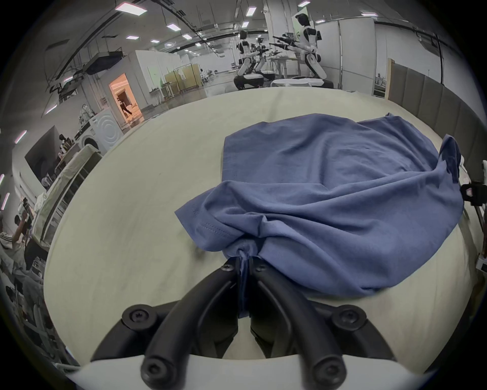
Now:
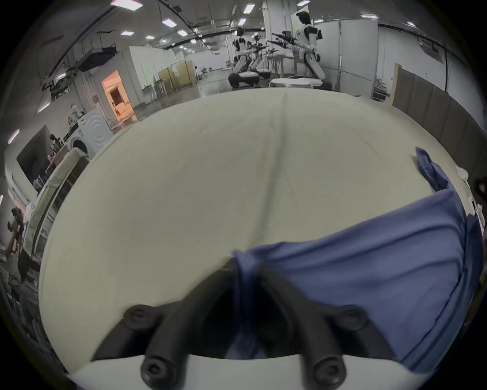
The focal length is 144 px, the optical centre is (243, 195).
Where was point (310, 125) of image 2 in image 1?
[296, 112]
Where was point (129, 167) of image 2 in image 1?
[151, 148]
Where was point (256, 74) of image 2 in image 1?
[261, 76]
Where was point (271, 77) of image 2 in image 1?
[275, 78]
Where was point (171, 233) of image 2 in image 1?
[189, 175]
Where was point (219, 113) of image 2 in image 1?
[225, 108]
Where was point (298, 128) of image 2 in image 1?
[286, 114]
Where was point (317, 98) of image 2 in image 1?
[309, 94]
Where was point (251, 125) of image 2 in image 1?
[249, 114]
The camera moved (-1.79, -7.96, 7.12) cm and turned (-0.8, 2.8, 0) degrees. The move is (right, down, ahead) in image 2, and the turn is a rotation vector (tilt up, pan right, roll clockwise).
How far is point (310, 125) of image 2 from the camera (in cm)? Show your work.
Match in image 1: (296, 112)
Lens distortion: too large to triangulate
Depth ≈ 27.3 cm
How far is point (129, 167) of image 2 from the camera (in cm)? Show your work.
Match in image 1: (151, 148)
Lens distortion: too large to triangulate
Depth ≈ 27.2 cm
